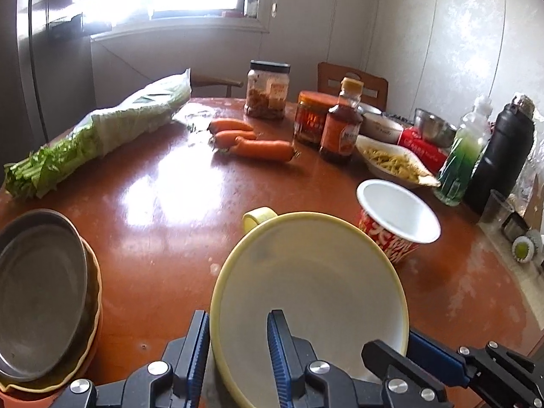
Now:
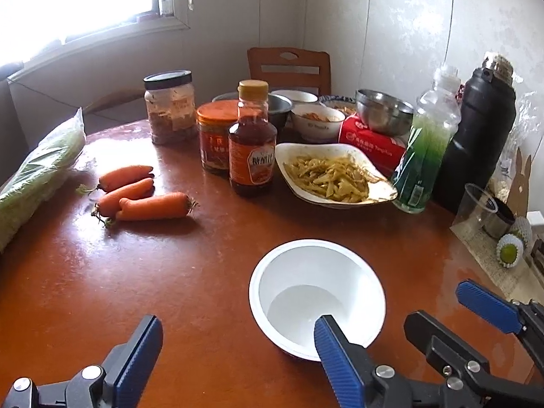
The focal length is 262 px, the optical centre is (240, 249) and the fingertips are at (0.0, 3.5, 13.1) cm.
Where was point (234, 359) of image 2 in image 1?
[334, 249]
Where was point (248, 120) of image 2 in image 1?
[343, 106]
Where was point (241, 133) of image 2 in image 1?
[339, 113]
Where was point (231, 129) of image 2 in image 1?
[330, 109]
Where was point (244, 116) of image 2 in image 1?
[340, 103]
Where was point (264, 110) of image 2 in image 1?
[356, 102]
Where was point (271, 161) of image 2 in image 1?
[355, 140]
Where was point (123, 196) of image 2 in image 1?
[239, 135]
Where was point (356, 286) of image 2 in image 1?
[419, 217]
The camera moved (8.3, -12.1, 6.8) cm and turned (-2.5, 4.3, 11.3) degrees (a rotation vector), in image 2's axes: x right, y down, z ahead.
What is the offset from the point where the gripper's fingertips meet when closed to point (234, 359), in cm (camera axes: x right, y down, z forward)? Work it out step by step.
In image 1: (334, 249)
Lens distortion: small
Without the rotation = (334, 249) rotated by (2.5, -4.3, -11.3) degrees = (310, 222)
Shift in y = 222 - 359 = -137 px
Pixels from centre = 222 - 249 = -27 px
Depth = (focal length × move down - pixels from centre × move ahead) / shift = (262 × (-12.1) - (-27) × 6.8) / (-137) = (-3170.2 - (-183.6)) / (-137) = -2986.6 / (-137) = 21.8 cm
Right of the camera ≈ -0.6 cm
Down from the camera ≈ 9.7 cm
Offset = (right, down, depth) - fingertips = (-0.6, 9.7, 21.8) - (0.0, 3.5, 13.1) = (-0.6, 6.2, 8.7) cm
Between the fingers? no
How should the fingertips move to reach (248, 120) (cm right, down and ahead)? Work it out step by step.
In image 1: (343, 106)
Lens distortion: too large to triangulate
Estimated depth ≈ 28.8 cm
Right of the camera ≈ 1.0 cm
Down from the camera ≈ -15.5 cm
Offset = (right, down, depth) - fingertips = (1.0, -15.5, 28.8) - (0.0, 3.5, 13.1) = (1.0, -19.0, 15.7) cm
Between the fingers? no
